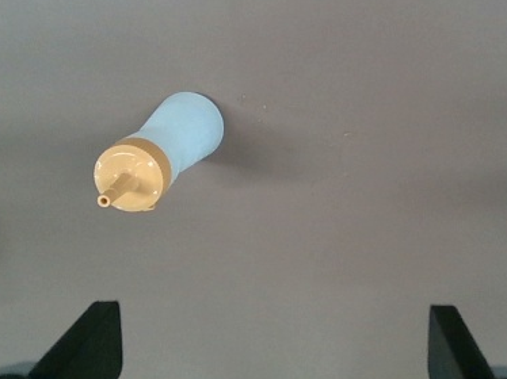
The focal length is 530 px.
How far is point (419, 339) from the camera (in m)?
0.59
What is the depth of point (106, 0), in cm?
51.3
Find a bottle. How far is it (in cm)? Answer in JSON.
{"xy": [182, 133], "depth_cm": 45.0}
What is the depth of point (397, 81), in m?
0.51
